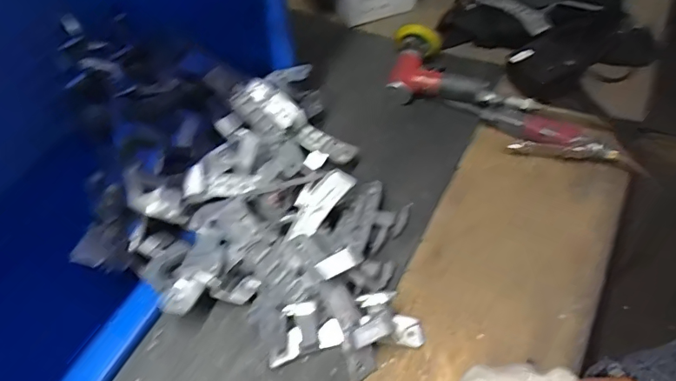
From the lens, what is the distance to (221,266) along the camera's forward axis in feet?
1.64

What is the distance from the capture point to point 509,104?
67.2 cm

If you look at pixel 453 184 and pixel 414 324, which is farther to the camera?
pixel 453 184

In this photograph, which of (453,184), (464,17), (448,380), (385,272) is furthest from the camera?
(464,17)

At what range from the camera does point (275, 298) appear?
0.50m

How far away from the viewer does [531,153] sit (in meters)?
0.64

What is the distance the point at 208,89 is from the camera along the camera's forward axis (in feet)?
1.93

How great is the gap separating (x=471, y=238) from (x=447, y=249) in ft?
0.11

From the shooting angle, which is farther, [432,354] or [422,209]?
[422,209]

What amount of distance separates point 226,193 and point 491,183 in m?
0.33

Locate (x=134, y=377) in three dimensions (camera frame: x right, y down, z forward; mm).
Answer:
(-209, 191, 508)

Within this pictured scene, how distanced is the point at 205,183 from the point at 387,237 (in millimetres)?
221

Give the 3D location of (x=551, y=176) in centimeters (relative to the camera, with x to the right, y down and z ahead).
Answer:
(26.7, -1.8, 62.0)

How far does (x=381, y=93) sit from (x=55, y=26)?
437mm

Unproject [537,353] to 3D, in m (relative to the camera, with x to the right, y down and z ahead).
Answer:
(0.201, 0.164, 0.499)

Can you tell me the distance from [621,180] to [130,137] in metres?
0.59

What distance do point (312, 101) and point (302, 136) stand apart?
0.189 feet

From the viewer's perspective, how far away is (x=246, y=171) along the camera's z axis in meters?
0.59

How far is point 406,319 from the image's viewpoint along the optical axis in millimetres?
514

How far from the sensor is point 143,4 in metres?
0.66

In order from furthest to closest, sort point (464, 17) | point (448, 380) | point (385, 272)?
point (464, 17)
point (385, 272)
point (448, 380)

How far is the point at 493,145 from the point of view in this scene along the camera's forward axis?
65.3cm

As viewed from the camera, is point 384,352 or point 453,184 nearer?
point 384,352
